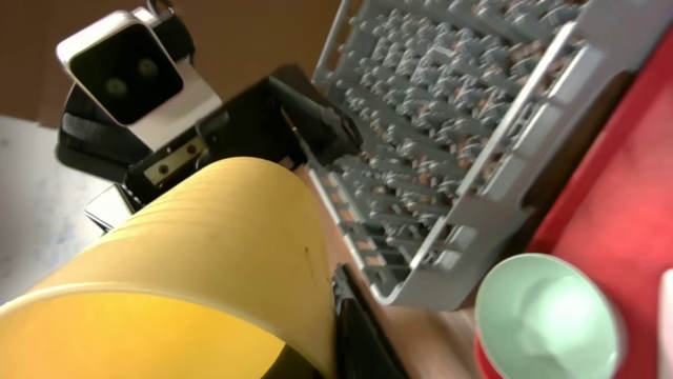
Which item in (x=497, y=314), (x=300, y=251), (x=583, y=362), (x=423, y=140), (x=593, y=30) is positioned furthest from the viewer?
(x=423, y=140)

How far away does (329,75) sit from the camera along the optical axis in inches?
27.06

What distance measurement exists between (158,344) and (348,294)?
524mm

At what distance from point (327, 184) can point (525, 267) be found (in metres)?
0.357

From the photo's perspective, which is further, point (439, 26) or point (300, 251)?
point (439, 26)

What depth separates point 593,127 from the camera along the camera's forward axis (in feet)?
1.011

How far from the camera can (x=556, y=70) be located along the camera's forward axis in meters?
0.276

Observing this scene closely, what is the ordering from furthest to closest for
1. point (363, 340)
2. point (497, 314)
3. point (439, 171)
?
point (439, 171) > point (497, 314) > point (363, 340)

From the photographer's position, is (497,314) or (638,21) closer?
(638,21)

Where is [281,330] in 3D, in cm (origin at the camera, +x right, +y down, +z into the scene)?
(-1.0, 2.6, 6.4)

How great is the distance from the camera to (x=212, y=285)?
0.210ft

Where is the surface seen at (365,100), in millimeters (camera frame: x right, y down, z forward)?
(57, -157, 609)

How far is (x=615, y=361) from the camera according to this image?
0.826 feet

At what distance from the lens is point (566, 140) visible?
1.018ft

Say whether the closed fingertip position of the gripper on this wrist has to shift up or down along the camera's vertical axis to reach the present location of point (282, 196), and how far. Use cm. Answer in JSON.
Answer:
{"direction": "up", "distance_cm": 3.2}

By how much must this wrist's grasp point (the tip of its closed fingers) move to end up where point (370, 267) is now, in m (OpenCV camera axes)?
(0.049, 0.067, 0.346)

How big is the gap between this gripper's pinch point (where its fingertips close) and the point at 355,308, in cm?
1.4

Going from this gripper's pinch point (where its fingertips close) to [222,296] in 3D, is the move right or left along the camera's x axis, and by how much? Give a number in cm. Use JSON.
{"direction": "left", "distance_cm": 2.0}

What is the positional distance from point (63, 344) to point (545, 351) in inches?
14.73

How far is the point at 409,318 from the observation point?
485 mm

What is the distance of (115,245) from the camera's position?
0.068 metres

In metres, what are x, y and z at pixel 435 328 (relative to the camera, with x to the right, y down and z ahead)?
(0.133, 0.182, 0.441)

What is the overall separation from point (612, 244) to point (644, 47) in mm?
165

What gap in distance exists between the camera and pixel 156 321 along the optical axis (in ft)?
0.352

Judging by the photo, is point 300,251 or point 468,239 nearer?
point 300,251

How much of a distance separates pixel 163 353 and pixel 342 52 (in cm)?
65.2

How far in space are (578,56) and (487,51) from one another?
0.449ft
